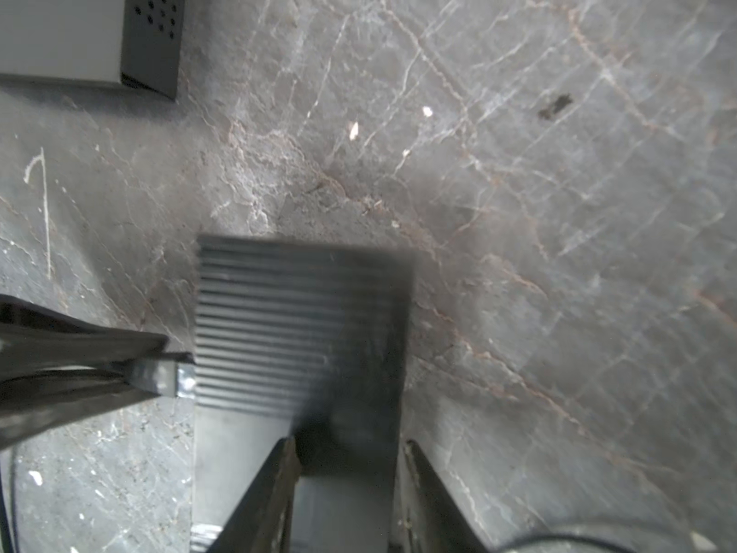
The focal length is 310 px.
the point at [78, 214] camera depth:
160 millimeters
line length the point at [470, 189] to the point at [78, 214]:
201 millimeters
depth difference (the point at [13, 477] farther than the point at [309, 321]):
106 millimeters
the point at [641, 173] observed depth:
95 millimeters
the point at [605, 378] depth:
101 millimeters
